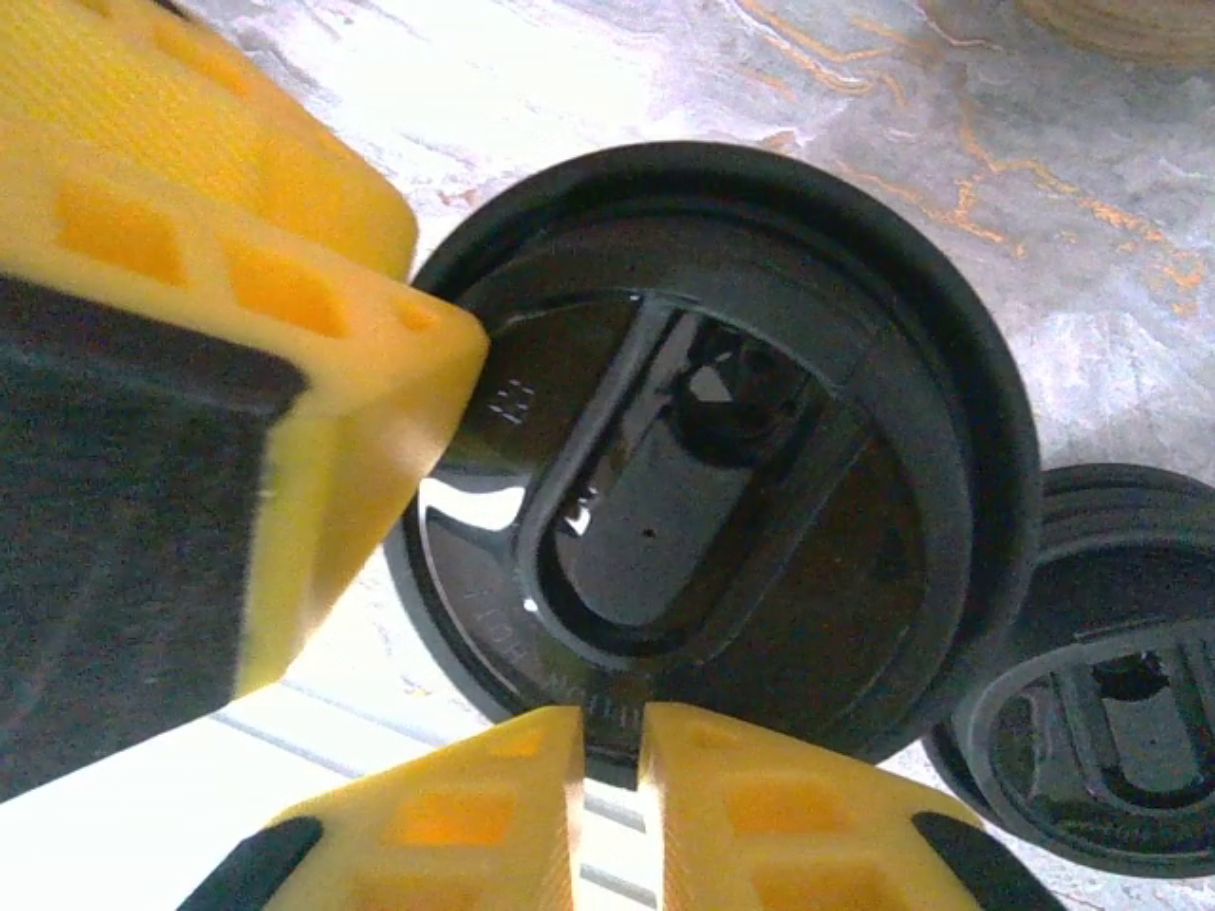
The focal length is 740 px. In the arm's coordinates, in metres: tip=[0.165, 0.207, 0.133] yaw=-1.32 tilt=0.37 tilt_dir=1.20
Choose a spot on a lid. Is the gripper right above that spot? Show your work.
Lid: at (1083, 748)
Spot straight below the gripper: (624, 725)
Error right in the picture ≈ 0.077 m
Error up in the picture ≈ -0.040 m
Picture right, in the arm's axes = (cos(yaw), sin(yaw)) = (cos(-1.32), sin(-1.32)) = (0.248, -0.969)
Picture up, in the arm's axes = (-sin(yaw), cos(yaw)) = (0.969, 0.248)
Move = error right * picture right + error up * picture up = 0.077 * (0.248, -0.969) + (-0.040) * (0.969, 0.248) = (-0.020, -0.085) m
Goal = tip + move = (0.165, 0.207) + (-0.020, -0.085) = (0.145, 0.122) m
Distance to move = sqrt((-0.020)^2 + (-0.085)^2) = 0.087 m
Lined up (within 0.02 m)? 0.087 >= 0.02, so no
